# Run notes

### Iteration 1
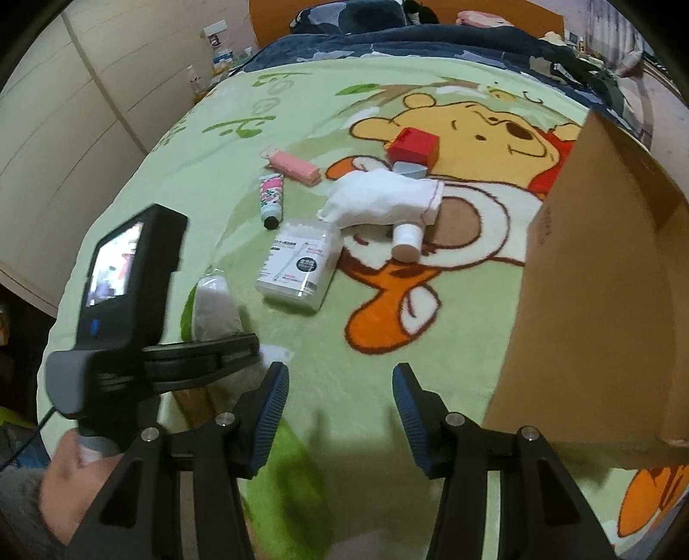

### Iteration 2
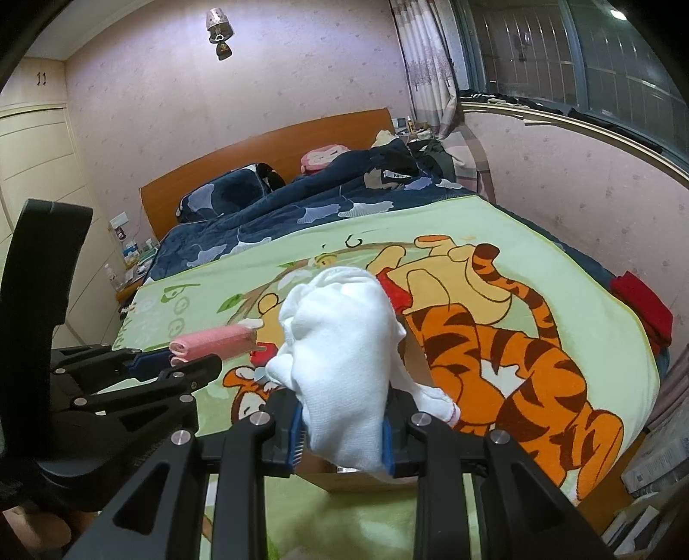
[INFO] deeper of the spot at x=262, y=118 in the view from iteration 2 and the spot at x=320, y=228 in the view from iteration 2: spot at x=262, y=118 in the view from iteration 2
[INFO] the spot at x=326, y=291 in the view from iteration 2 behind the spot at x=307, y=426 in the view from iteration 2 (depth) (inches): 1.1
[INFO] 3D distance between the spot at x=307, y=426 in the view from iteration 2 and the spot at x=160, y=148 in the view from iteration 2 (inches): 81.1
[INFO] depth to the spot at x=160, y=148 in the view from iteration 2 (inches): 51.7
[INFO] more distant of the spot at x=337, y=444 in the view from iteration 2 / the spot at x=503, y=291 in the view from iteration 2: spot at x=503, y=291 in the view from iteration 2
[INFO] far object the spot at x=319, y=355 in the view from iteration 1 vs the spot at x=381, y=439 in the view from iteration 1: spot at x=319, y=355 in the view from iteration 1
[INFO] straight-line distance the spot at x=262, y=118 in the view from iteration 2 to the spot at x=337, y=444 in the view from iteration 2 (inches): 76.6
